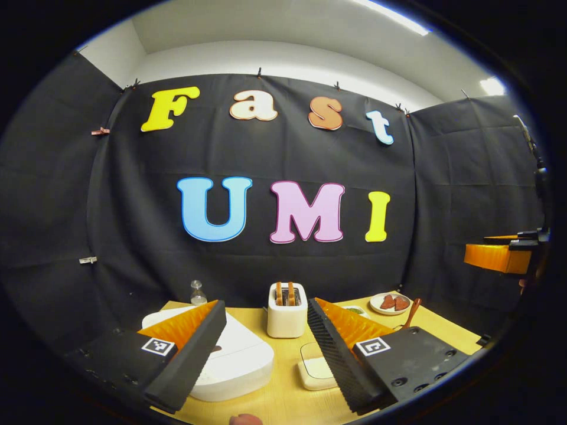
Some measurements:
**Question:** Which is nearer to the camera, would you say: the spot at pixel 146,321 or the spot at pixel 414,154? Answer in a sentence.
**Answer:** Looking at the spot at pixel 146,321 and the spot at pixel 414,154, what sits nearer the lens is the spot at pixel 146,321.

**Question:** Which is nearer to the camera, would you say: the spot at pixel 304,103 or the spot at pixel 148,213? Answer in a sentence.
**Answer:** Looking at the spot at pixel 304,103 and the spot at pixel 148,213, what sits nearer the lens is the spot at pixel 148,213.

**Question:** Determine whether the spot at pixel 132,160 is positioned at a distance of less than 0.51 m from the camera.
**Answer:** Nope.

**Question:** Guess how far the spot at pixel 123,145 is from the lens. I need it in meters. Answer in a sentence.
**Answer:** From where the picture was taken, the spot at pixel 123,145 is about 0.619 m away.

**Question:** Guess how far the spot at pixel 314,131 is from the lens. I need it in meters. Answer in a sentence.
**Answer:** Looking through the camera, the spot at pixel 314,131 is about 0.831 m away.

